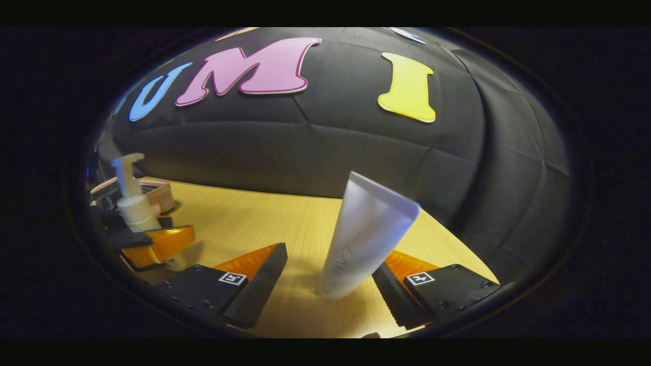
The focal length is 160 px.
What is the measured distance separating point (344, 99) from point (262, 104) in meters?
0.194

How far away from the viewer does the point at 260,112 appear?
0.287m

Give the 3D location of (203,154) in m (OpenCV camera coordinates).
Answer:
(-0.368, -0.139, 0.327)

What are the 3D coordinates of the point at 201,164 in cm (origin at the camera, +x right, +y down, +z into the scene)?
(-39.5, -10.9, 34.6)

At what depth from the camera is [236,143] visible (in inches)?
12.85

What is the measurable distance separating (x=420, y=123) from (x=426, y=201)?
1.039 feet

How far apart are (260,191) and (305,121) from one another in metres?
0.263

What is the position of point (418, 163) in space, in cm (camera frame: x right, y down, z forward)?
(28.0, -10.9, 39.3)

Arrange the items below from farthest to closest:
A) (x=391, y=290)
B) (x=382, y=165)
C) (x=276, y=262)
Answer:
(x=382, y=165) → (x=276, y=262) → (x=391, y=290)

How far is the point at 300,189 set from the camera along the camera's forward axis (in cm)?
43.4

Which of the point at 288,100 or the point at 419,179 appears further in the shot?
the point at 419,179

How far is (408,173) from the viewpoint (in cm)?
41.3

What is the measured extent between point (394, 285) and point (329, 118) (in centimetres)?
36.4

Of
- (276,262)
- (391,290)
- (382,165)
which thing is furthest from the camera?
(382,165)

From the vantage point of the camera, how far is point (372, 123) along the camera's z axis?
327mm

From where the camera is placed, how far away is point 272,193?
44.4 cm

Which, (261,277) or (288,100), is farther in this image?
(288,100)

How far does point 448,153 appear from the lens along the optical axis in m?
0.365

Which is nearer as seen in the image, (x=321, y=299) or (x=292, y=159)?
(x=321, y=299)

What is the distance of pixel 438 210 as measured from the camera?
508 millimetres

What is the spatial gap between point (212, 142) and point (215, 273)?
0.414 metres

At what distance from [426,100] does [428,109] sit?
0.108 ft

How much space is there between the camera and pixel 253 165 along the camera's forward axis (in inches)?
14.70
